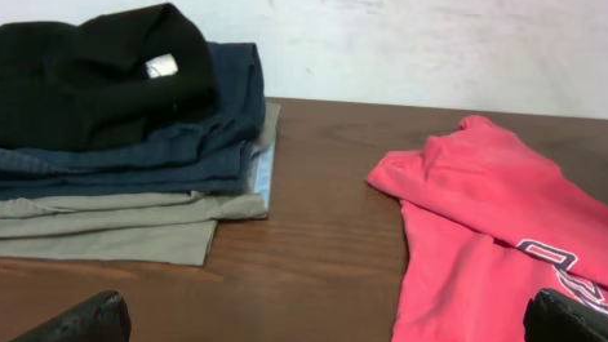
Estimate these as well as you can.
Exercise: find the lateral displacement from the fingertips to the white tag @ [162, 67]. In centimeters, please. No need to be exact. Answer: Probably 17 centimeters left.
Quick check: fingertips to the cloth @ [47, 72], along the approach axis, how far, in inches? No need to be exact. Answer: Looks like 12 inches.
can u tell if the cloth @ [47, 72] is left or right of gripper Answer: My answer: left.
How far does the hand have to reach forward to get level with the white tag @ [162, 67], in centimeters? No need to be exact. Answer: 35 centimeters more.
